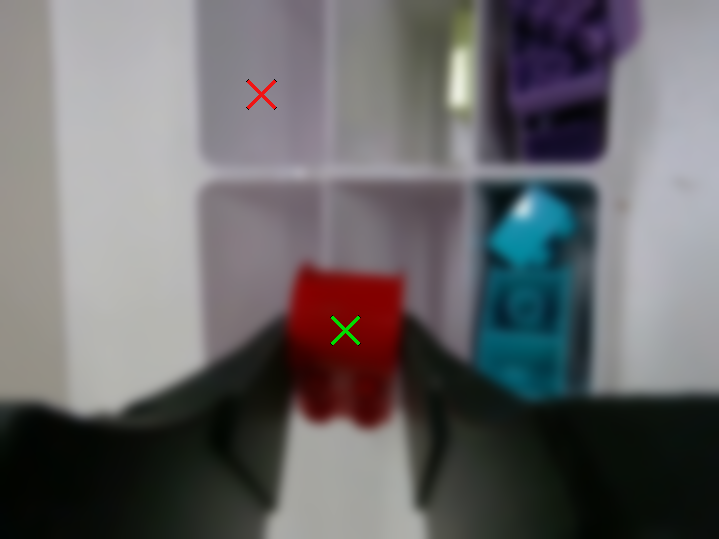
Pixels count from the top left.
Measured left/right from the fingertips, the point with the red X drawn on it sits 0.04 meters left.
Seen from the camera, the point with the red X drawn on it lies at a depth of 0.20 meters.
